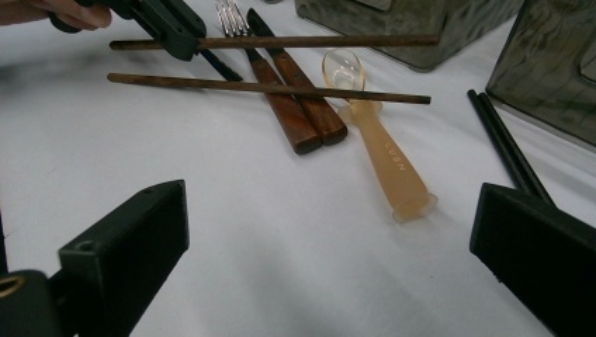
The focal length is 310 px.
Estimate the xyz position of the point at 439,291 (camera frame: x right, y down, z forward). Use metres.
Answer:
(0.058, 0.049, 0.123)

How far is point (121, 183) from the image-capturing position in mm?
183

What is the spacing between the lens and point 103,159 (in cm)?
19.8

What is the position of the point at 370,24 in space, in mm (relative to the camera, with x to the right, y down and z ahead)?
(53, -106, 221)

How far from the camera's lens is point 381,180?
5.85 inches

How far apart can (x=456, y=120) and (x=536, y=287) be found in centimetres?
12.8

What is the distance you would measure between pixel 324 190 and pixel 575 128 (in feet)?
0.435

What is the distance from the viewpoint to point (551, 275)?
67 millimetres

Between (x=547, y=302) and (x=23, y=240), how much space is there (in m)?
0.229

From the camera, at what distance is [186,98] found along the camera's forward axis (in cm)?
22.8

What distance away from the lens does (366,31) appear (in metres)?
0.228

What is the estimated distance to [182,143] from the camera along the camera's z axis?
198 millimetres

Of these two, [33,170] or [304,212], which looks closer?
[304,212]

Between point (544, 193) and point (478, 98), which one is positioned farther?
point (478, 98)

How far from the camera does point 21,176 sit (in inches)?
7.82

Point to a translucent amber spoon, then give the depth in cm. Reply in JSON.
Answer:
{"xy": [383, 150], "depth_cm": 15.4}

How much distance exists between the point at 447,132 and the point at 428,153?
0.021m

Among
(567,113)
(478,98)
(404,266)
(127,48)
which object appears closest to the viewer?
(404,266)
